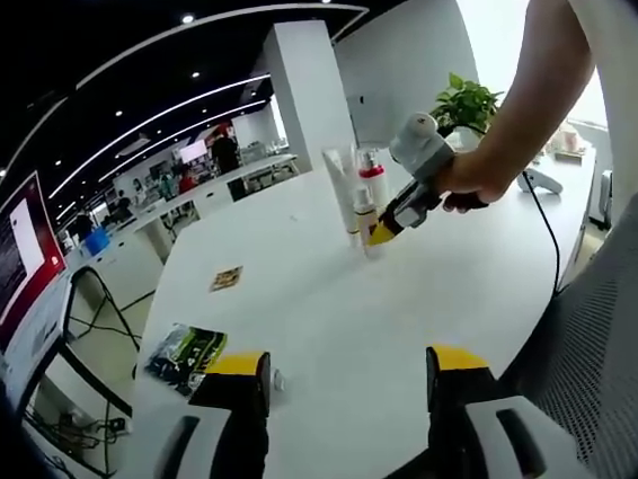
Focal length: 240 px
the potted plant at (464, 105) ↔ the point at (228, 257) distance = 107.4 centimeters
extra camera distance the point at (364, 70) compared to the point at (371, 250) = 234.9 centimeters
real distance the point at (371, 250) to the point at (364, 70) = 342.2 centimeters
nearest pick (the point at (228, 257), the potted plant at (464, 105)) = the point at (228, 257)
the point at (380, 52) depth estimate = 235.8 centimeters
